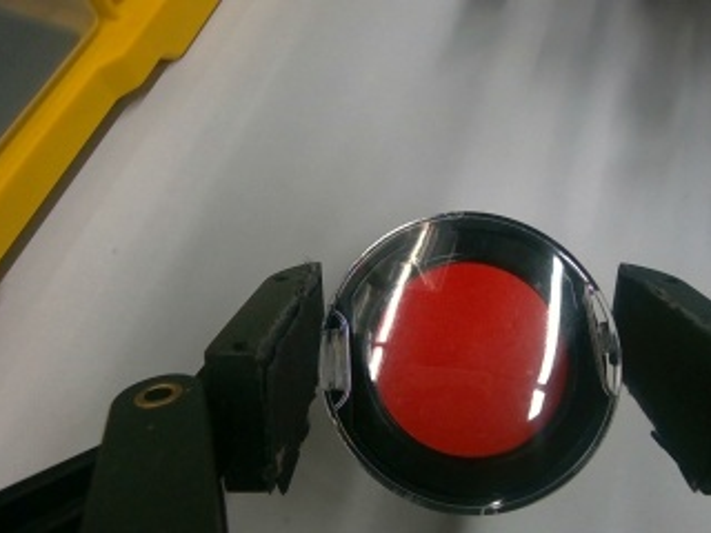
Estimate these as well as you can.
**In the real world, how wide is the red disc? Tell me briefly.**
About 0.034 m across.

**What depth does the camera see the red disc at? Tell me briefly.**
Somewhere near 0.084 m.

